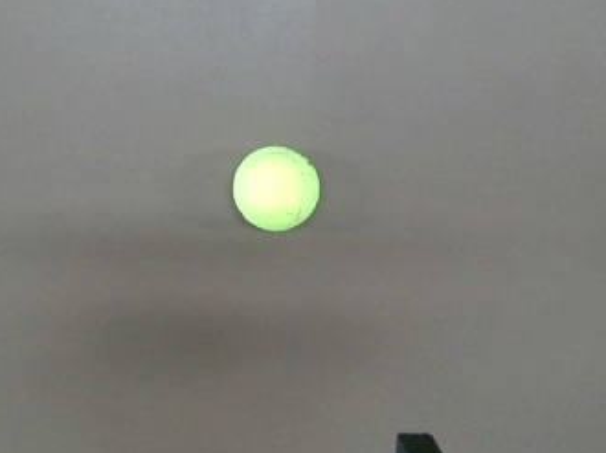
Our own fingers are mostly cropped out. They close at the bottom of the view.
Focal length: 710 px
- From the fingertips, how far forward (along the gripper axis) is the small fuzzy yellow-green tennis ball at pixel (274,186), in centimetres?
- 37.0 centimetres
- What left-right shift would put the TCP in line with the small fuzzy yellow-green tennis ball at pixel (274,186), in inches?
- Right: 1.6 inches
